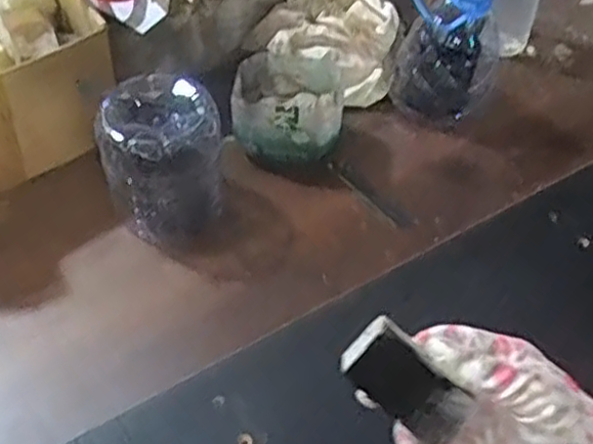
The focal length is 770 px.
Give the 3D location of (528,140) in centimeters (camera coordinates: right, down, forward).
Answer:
(23.6, -8.3, 77.5)

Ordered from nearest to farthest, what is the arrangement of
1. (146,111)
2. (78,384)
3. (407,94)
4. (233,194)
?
(78,384) → (146,111) → (233,194) → (407,94)

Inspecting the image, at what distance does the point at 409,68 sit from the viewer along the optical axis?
2.482 feet

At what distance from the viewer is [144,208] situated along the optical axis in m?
0.64

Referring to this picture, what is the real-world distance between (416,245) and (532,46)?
355 mm

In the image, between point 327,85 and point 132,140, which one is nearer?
point 132,140

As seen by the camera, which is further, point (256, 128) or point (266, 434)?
point (256, 128)

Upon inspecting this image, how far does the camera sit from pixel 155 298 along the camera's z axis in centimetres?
62.2

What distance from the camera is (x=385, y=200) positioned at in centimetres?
70.0

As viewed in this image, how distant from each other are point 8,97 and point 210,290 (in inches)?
8.73

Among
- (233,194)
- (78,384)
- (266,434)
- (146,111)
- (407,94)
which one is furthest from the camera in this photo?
(407,94)

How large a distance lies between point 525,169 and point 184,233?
0.32m

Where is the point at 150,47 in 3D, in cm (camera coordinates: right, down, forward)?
(-13.8, -16.5, 72.6)

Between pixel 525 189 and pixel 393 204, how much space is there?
0.12 m

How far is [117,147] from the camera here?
0.60 meters

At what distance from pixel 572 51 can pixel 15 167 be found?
0.60 m

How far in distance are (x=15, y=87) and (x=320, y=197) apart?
27.5 cm

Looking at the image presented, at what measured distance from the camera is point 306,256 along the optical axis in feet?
2.16

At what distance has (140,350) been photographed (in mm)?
591

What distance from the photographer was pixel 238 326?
597 mm

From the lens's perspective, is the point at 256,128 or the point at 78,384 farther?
the point at 256,128

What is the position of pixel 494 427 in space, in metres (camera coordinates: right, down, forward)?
(0.109, 0.113, 0.422)

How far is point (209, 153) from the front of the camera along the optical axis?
657 mm
